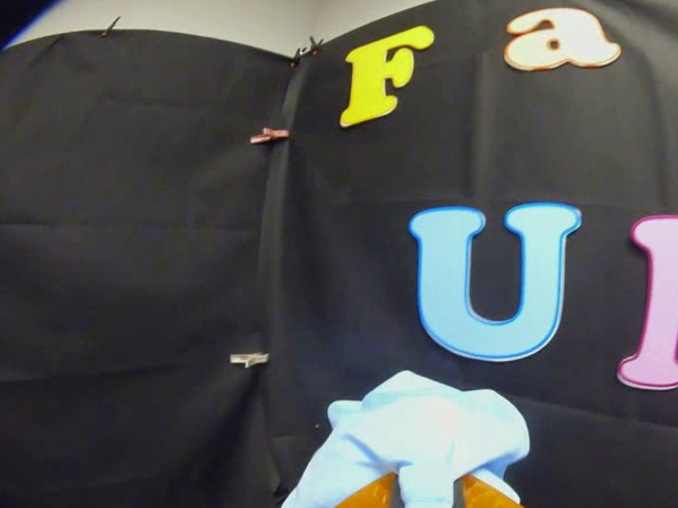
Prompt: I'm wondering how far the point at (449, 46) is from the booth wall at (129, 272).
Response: ~39.3 in.

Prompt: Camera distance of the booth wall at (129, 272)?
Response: ~33.2 in.

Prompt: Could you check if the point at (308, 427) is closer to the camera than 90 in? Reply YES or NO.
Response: YES.

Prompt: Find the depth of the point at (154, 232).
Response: ~35.6 in.

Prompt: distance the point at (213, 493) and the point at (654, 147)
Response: ~57.9 in.

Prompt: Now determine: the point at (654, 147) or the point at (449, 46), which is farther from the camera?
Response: The point at (449, 46).

